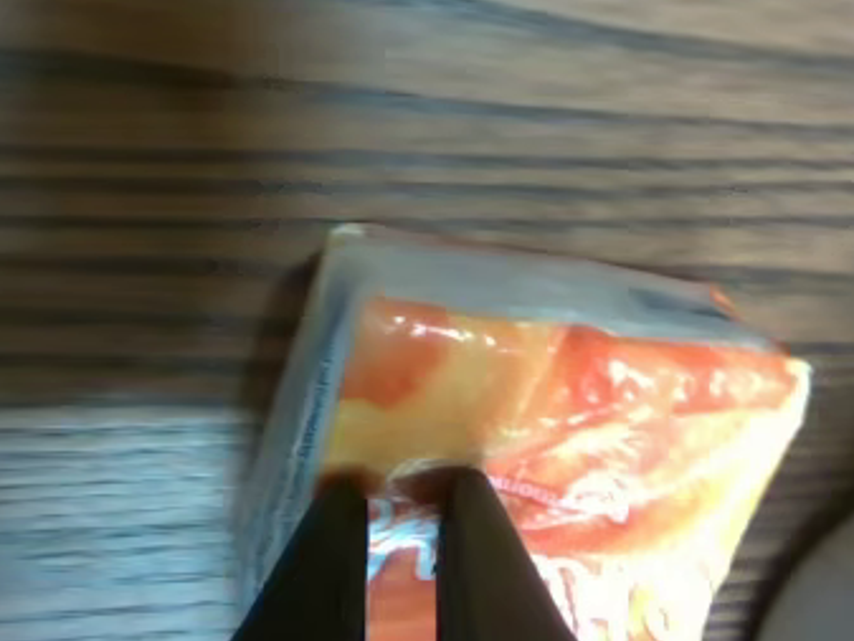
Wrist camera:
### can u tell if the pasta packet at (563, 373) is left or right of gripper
right

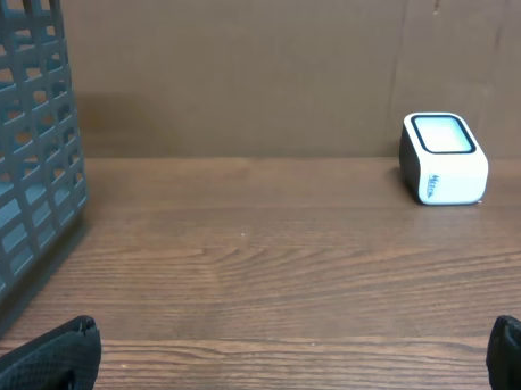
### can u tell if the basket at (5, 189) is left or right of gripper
left

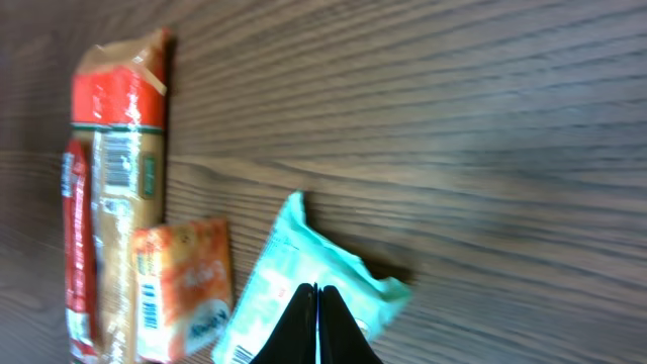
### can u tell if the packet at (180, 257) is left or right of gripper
left

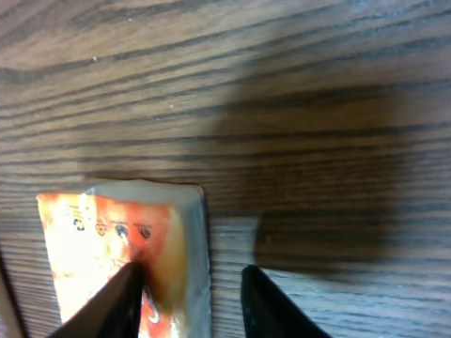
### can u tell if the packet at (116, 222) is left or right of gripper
left

